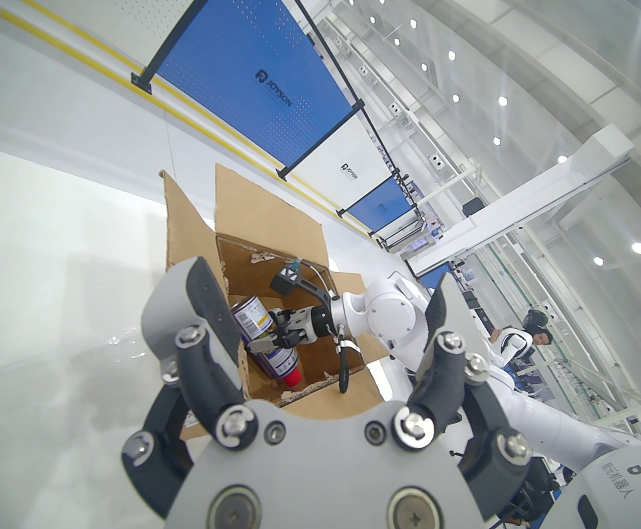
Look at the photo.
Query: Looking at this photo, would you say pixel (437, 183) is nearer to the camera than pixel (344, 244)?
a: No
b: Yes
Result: a: No
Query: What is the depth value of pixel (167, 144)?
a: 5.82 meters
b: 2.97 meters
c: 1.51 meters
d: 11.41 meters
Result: c: 1.51 meters
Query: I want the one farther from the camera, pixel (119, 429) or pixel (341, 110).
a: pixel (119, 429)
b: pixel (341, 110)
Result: b: pixel (341, 110)
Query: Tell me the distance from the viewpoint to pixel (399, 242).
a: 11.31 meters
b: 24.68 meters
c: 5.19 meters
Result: c: 5.19 meters
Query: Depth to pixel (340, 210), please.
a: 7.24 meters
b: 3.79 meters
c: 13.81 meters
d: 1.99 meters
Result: b: 3.79 meters
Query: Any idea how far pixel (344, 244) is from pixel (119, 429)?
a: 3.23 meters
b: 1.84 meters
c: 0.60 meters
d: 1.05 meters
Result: a: 3.23 meters
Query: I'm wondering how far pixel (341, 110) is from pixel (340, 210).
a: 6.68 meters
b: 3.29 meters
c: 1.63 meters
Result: c: 1.63 meters
